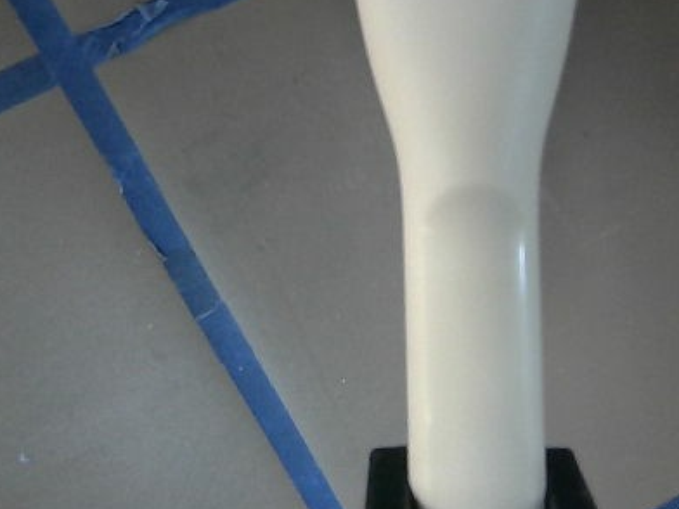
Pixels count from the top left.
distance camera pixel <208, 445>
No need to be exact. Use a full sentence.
From where the picture was taken, pixel <208, 445> is about 267 mm away.
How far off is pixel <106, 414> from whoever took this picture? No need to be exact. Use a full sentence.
Pixel <106, 414> lies at roughly 260 mm from the camera.
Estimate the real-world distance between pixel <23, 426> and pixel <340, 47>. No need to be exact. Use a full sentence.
The Euclidean distance from pixel <23, 426> to pixel <340, 47> measures 150 mm.
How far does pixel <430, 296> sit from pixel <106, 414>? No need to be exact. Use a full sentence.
The segment joining pixel <106, 414> and pixel <430, 296> has a length of 159 mm.
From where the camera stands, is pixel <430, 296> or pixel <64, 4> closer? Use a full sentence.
Looking at pixel <430, 296> and pixel <64, 4>, what sits nearer the lens is pixel <430, 296>.
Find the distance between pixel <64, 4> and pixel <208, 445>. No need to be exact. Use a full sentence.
Taking depth into account, pixel <64, 4> and pixel <208, 445> are 141 mm apart.
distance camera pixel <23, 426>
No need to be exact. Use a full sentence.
Pixel <23, 426> sits 257 mm from the camera.
